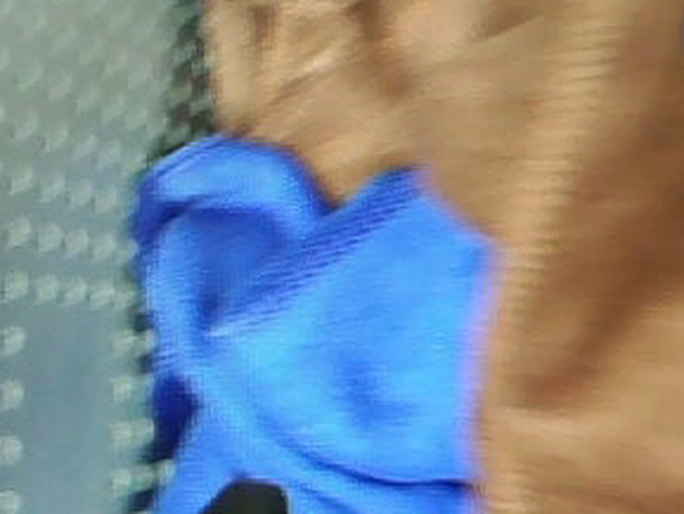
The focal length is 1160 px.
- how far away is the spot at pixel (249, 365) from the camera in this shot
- 24.8cm.
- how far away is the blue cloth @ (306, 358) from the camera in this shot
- 24.8cm.
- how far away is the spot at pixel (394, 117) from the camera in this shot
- 27.3cm.
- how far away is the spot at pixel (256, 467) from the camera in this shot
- 25.5cm.
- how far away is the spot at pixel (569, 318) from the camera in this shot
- 19.2cm.
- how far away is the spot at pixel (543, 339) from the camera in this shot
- 19.1cm.
